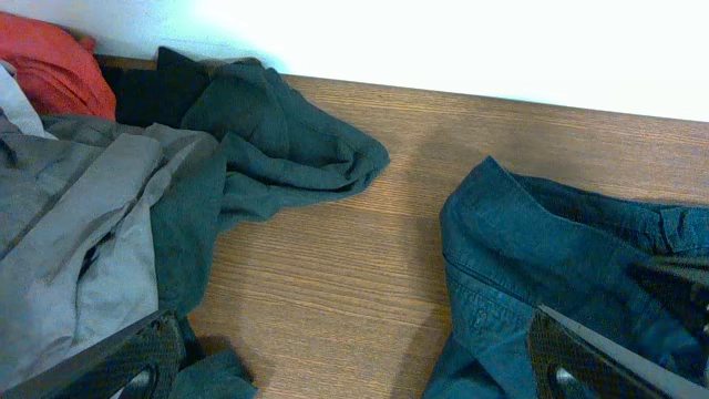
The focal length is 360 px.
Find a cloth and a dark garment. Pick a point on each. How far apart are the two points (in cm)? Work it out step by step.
Cloth: at (60, 79), depth ≈ 36.5 cm
Dark garment: at (158, 93), depth ≈ 38.0 cm
Gap across the image ≈ 9.4 cm
Depth gap = 38.0 - 36.5 = 1.5 cm
Distance = sqrt(gap across the image^2 + depth gap^2) = sqrt(9.4^2 + 1.5^2) = 9.5 cm
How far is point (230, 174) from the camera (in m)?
0.312
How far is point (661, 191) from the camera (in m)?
0.365
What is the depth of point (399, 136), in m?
0.389
